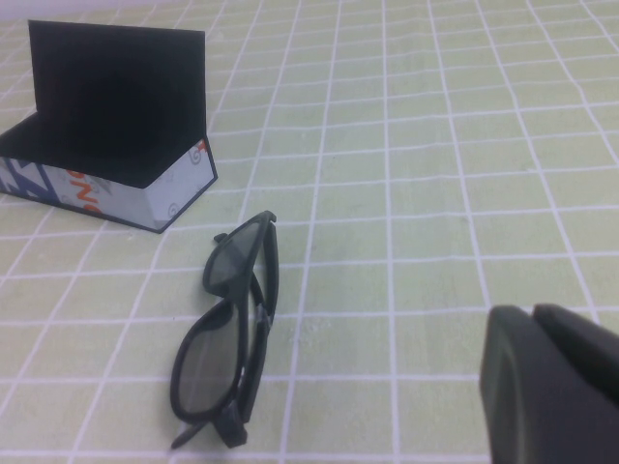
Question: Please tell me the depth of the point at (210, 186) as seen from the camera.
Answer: Close to 44.1 cm.

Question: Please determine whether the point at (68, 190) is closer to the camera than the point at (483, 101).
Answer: yes

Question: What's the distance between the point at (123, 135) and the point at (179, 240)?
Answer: About 9.7 cm.

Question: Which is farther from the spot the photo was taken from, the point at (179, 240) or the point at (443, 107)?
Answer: The point at (443, 107) is further away.

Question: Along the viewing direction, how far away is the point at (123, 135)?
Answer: The point at (123, 135) sits about 42.8 cm away.

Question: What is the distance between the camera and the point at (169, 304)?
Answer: I'd estimate 34.7 cm.

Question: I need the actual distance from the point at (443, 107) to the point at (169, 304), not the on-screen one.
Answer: About 28.5 cm.

